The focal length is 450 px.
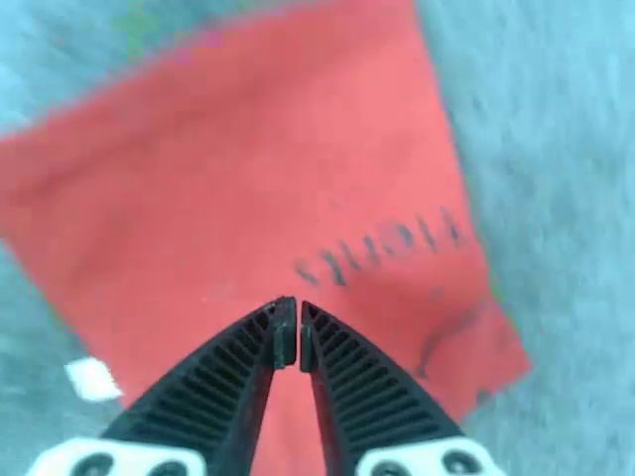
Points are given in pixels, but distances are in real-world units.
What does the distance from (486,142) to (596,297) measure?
0.089 metres

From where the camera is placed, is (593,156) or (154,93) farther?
(593,156)

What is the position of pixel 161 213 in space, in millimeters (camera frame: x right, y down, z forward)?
(-63, -9, 170)

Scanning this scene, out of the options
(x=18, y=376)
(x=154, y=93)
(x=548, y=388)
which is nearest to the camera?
(x=154, y=93)

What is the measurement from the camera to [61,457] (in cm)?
7.0

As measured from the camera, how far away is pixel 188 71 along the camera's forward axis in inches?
6.26

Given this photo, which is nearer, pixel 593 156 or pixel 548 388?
pixel 593 156

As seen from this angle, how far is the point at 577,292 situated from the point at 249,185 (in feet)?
0.488

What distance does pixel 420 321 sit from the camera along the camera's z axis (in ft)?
0.628

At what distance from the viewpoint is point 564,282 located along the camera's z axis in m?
0.195

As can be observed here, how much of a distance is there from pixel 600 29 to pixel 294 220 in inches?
5.46

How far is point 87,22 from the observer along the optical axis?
15.3cm

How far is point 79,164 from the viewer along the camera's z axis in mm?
163

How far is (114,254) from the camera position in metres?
0.172

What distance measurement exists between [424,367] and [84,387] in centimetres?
14.3

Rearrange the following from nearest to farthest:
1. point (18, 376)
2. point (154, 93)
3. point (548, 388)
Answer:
point (154, 93) < point (18, 376) < point (548, 388)

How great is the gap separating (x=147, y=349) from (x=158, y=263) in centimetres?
3.7

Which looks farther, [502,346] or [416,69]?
[502,346]

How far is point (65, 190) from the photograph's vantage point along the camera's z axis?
0.165 meters

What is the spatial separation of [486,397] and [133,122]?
0.188m

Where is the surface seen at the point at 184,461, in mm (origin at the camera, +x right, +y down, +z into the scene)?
(-23, 36, 72)

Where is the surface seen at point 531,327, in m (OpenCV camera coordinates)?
(0.090, 0.040, 0.199)

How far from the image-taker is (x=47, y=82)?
15.6cm
